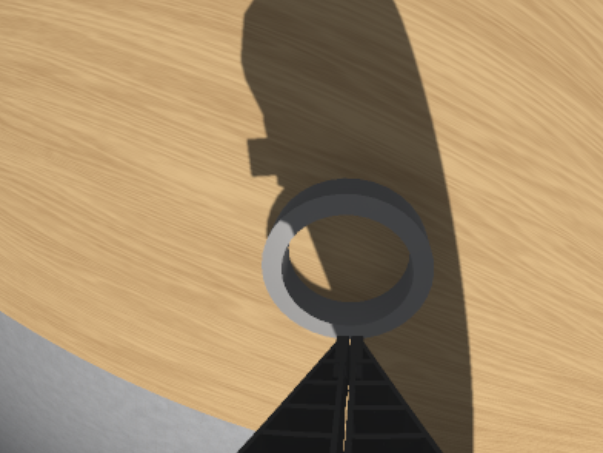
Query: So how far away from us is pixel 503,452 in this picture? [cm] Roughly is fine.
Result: 32 centimetres
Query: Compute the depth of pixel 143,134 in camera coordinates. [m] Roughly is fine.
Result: 0.22 metres
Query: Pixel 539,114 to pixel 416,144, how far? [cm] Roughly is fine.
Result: 7 centimetres
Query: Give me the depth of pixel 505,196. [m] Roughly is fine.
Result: 0.20 metres
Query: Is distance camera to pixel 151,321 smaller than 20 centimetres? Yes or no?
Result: No
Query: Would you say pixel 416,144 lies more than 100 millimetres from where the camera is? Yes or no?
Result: Yes
